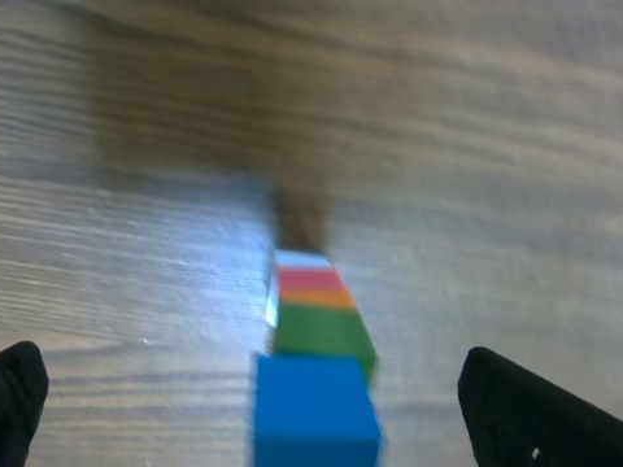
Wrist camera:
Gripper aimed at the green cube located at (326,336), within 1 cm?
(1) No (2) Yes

1

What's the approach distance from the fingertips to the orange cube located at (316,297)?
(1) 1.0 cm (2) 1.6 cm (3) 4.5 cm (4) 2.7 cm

3

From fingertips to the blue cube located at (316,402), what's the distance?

1.8 cm

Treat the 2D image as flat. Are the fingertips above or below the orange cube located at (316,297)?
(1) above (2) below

2

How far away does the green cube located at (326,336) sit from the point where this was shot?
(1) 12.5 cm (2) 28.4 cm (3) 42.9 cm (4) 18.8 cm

1

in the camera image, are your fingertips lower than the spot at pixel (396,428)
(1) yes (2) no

2

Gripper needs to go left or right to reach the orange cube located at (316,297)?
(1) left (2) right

2

